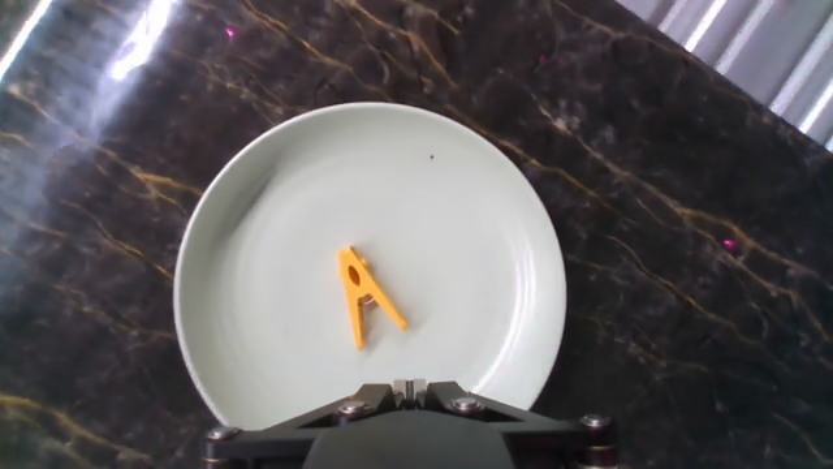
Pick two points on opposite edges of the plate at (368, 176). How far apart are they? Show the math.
Real span ≈ 19.3 cm
Edge pixels: (176, 276), (557, 247)
Span in pixels = sqrt((557 - 176)^2 + (276 - 247)^2) = 382 px
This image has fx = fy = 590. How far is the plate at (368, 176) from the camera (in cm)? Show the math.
Distance from the camera = focal length * real span / span in pixels = 590 * 19.3 / 382 = 29.8 cm
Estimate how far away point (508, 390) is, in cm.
31.6
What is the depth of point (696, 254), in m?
0.332
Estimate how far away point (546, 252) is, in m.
0.306
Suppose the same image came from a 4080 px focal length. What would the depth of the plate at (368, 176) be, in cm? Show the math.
Distance from the camera = focal length * real span / span in pixels = 4080 * 19.3 / 382 = 206.1 cm
